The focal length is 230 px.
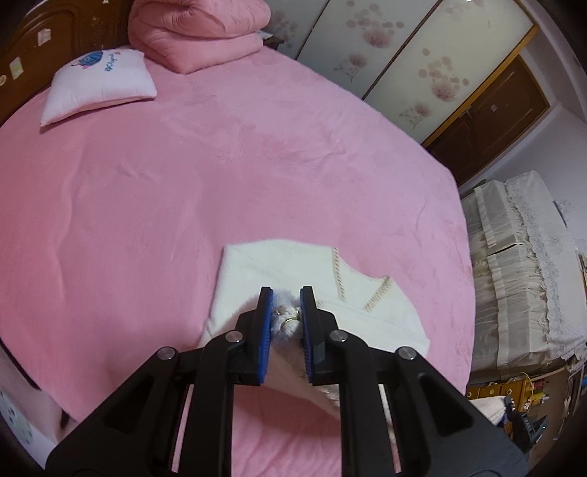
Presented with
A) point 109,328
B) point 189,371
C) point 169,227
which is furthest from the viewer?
point 169,227

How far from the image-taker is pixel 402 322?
2.003 ft

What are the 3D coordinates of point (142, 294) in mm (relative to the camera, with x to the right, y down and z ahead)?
(-303, 112, 374)

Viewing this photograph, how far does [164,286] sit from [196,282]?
0.230ft

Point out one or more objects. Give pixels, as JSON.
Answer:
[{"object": "pink bed", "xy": [226, 176]}, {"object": "dark headboard", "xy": [44, 41]}, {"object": "pale pillow", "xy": [98, 84]}]

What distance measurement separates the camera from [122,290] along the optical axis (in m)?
0.356

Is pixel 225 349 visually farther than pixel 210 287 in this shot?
No

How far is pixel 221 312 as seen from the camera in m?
0.426

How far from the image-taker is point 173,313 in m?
0.389

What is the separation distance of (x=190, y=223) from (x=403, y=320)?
675mm

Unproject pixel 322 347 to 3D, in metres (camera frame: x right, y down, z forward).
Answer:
(0.012, 0.043, 0.081)

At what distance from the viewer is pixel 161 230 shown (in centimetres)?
44.8

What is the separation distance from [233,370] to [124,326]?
423 mm

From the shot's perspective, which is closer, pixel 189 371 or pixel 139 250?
pixel 189 371

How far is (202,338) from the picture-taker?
0.391 m

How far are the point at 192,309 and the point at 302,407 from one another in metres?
0.324

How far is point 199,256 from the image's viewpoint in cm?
46.2

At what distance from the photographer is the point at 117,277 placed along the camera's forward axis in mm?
360
